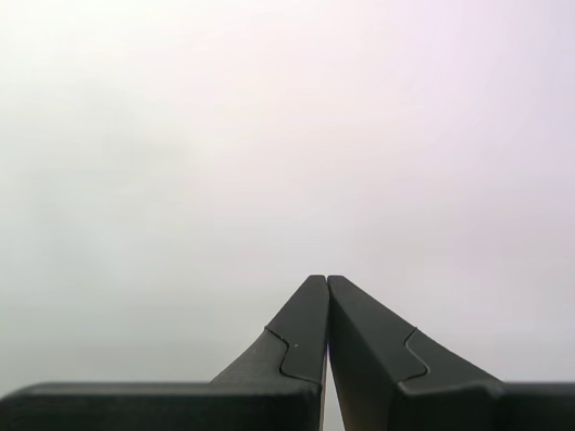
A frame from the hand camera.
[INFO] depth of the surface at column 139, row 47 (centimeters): 81.4
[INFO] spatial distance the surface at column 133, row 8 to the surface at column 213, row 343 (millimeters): 726
